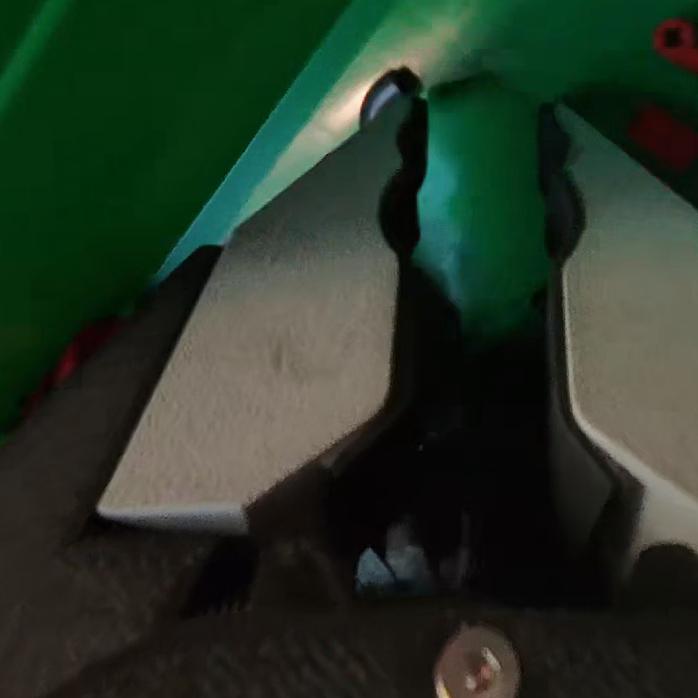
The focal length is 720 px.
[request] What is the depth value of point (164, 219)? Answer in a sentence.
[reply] The distance from the camera to point (164, 219) is 16.7 cm.
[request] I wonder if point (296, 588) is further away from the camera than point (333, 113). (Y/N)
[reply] N
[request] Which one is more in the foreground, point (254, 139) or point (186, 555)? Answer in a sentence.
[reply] Weighing point (254, 139) against point (186, 555) for camera distance, the nearer is point (186, 555).
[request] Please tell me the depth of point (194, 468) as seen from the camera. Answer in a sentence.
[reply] The z-distance from the camera to point (194, 468) is 7.6 cm.
